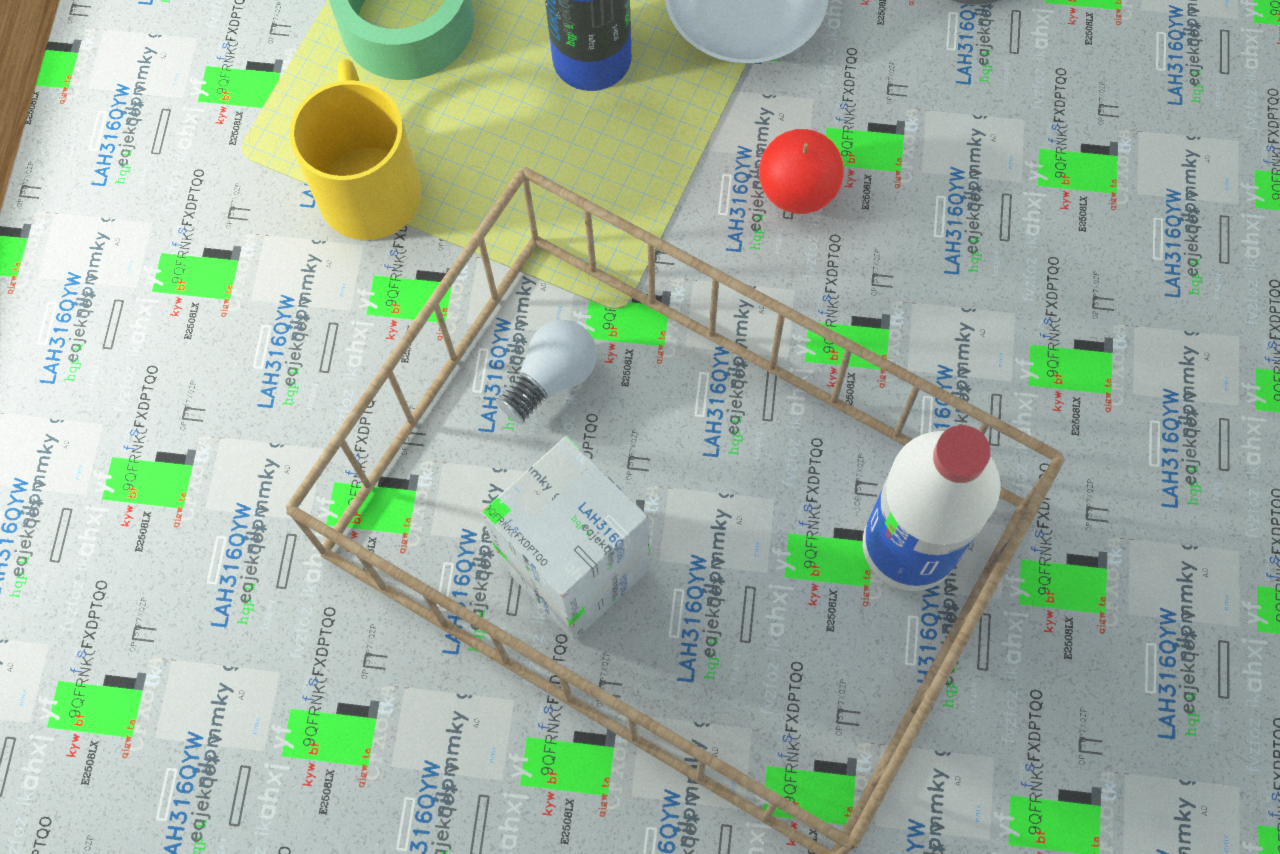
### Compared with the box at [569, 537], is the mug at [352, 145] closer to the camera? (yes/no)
no

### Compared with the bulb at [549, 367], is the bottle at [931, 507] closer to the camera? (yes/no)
yes

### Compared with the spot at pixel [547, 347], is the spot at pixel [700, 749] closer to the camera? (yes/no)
yes

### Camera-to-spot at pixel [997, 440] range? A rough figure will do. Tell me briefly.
About 110 centimeters.

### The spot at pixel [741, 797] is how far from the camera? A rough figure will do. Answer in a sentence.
The spot at pixel [741, 797] sits about 101 centimeters away.

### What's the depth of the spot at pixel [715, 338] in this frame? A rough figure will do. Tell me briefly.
112 centimeters.

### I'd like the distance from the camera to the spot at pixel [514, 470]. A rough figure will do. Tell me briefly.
110 centimeters, roughly.

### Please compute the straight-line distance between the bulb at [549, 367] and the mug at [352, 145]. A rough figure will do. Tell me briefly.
roughly 24 centimeters

